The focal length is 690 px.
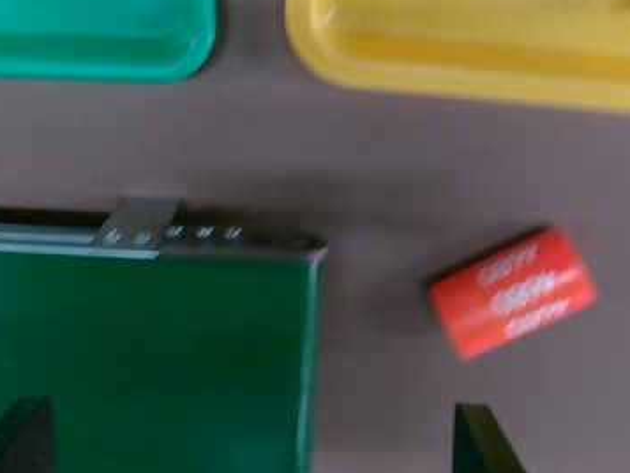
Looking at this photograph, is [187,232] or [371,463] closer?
[187,232]

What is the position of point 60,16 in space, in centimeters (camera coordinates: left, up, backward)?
(13.5, 11.6, -34.9)

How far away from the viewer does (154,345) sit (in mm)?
354

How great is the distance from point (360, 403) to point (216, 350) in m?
0.135

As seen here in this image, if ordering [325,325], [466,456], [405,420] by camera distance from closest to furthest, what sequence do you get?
1. [466,456]
2. [325,325]
3. [405,420]

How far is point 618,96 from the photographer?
34.4 centimetres

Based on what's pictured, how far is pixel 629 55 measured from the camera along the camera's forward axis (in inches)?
14.00

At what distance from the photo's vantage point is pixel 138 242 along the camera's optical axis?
336 mm

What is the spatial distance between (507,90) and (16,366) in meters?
0.290

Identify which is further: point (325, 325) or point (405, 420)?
point (405, 420)

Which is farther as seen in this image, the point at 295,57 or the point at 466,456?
the point at 295,57

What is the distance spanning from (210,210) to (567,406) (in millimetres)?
261

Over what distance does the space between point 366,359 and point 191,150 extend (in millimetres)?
171

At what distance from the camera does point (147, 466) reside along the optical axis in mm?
386

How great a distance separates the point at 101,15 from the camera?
34.9 cm

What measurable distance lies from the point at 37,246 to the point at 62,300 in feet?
0.098

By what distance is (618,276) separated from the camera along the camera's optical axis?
41.2 cm

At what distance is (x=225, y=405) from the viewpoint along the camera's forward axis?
36.9cm

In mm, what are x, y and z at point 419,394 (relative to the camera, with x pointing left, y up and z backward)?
(-66, -100, -450)

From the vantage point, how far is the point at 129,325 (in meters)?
0.349

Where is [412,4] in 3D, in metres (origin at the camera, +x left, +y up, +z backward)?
(-0.050, 0.121, -0.346)

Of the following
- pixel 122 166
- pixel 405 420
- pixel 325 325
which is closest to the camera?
pixel 122 166

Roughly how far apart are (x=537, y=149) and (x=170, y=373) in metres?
0.233
